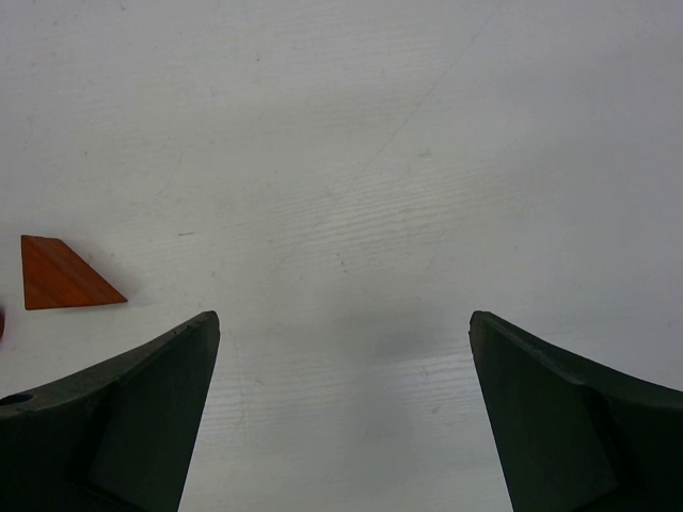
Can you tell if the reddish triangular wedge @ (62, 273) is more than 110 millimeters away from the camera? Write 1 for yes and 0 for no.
1
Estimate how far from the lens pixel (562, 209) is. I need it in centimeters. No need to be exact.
That's 24 centimeters.
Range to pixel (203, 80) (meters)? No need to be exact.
About 0.25 meters from the camera.
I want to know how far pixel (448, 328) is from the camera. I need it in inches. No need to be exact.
Roughly 9 inches.
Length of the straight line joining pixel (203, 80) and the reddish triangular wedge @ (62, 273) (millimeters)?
Best guess: 138 millimeters.
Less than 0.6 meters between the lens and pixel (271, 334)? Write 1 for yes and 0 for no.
1
